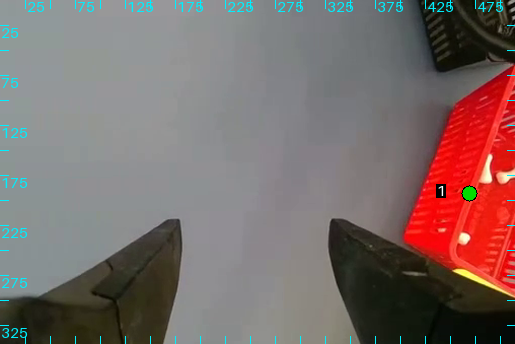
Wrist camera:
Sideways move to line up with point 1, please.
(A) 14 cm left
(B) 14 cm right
B

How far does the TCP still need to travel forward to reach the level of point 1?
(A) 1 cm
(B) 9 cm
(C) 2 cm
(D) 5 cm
B

